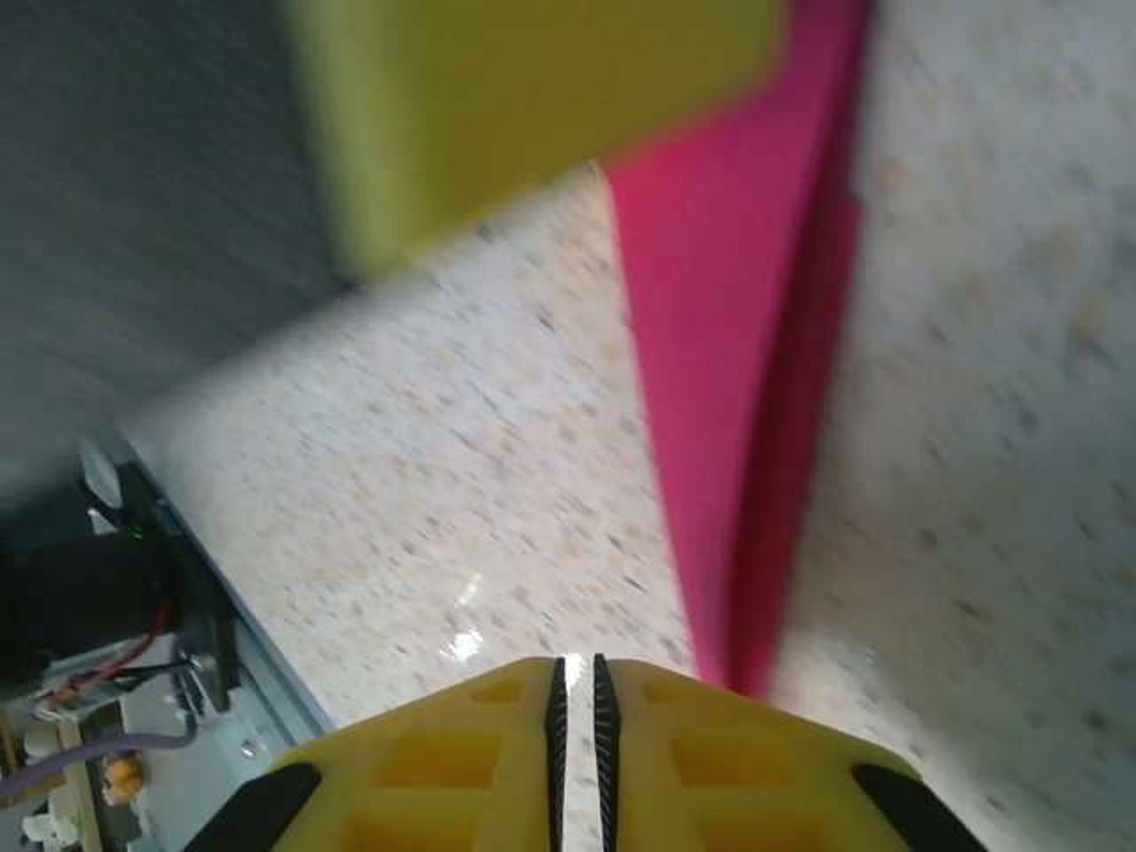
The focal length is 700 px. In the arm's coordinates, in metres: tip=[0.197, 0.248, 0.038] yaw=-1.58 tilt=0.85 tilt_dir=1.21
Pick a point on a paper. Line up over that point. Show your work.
Paper: pixel (728, 355)
Spot straight below the gripper: (716, 619)
Error right in the picture ≈ 0.002 m
Error up in the picture ≈ 0.043 m
Picture right, in the arm's axes = (cos(yaw), sin(yaw)) = (cos(-1.58), sin(-1.58)) = (-0.009, -1.000)
Picture up, in the arm's axes = (-sin(yaw), cos(yaw)) = (1.000, -0.009)
Move = error right · picture right + error up · picture up = 0.002 · (-0.009, -1.000) + 0.043 · (1.000, -0.009) = (0.043, -0.002) m
New position = tip + move = (0.197, 0.248) + (0.043, -0.002) = (0.240, 0.246) m
Length of the move = √(0.043² + (-0.002)²) = 0.043 m
Lined up already (within 0.02 m)? 0.043 ≥ 0.02, so no
